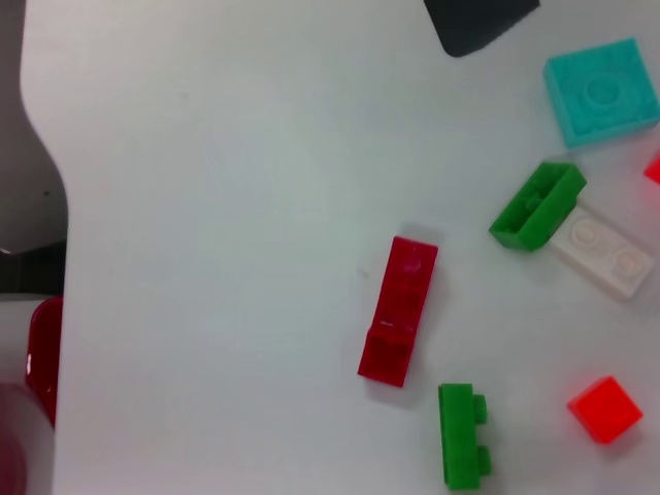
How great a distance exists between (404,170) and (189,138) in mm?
84

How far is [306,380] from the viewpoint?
0.708 ft

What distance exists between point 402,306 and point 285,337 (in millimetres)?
43

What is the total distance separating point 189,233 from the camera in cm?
23.2

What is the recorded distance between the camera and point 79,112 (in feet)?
0.81

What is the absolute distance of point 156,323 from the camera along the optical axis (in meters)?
0.23

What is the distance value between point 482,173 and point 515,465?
0.330ft

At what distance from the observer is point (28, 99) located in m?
0.25

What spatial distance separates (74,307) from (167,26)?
0.12 m

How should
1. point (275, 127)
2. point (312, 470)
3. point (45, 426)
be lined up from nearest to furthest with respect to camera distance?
point (312, 470)
point (275, 127)
point (45, 426)

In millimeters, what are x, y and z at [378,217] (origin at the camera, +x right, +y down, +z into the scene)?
(16, -13, 228)

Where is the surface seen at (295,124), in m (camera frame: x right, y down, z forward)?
(-0.016, -0.049, 0.239)

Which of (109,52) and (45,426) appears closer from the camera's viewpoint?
(109,52)

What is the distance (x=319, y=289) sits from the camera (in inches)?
8.79

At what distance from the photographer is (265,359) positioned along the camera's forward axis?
0.717 ft

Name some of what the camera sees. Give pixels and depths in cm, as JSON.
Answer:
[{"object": "long dark red block", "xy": [398, 310], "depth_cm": 21.1}, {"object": "white block", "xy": [601, 251], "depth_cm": 20.9}, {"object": "teal block", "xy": [601, 89], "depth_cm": 22.0}]

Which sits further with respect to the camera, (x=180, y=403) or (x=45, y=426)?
(x=45, y=426)

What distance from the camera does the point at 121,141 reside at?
24.3 centimetres
